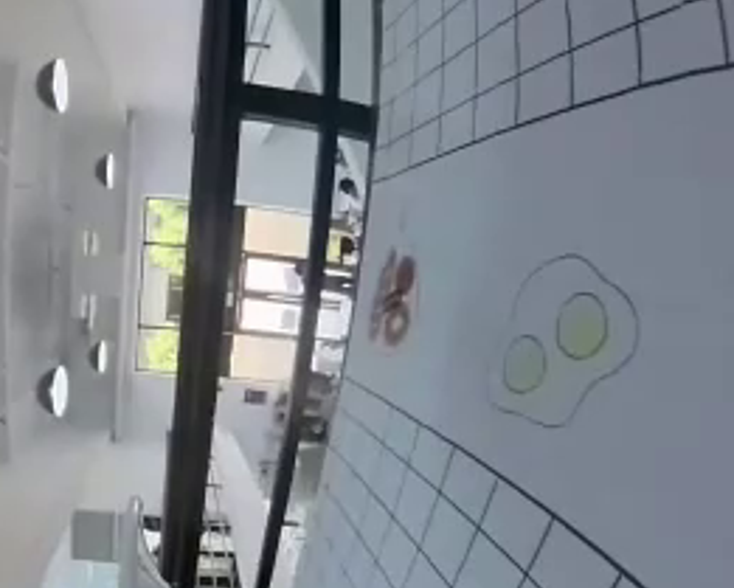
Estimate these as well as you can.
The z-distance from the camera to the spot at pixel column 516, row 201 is 439 millimetres.
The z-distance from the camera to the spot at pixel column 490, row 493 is 377 millimetres.
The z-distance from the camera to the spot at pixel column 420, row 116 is 623 millimetres.
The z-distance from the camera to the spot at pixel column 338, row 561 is 578 millimetres.
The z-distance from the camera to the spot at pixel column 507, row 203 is 449 millimetres.
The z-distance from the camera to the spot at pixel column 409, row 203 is 625 millimetres.
